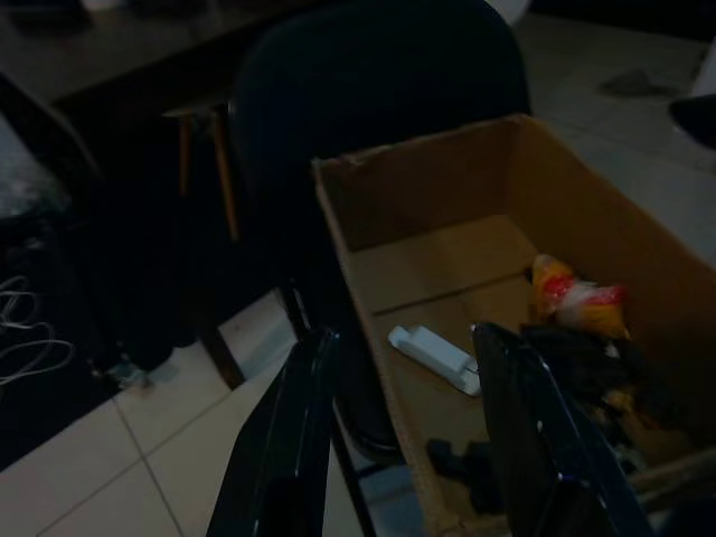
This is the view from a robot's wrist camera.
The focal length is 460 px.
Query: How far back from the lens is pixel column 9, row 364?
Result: 1069 mm.
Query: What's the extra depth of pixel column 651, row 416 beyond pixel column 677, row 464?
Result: 172 mm.
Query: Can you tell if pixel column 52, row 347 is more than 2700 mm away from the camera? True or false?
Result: False.
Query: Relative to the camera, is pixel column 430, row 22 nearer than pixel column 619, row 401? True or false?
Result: False.
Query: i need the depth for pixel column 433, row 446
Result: 455 mm.
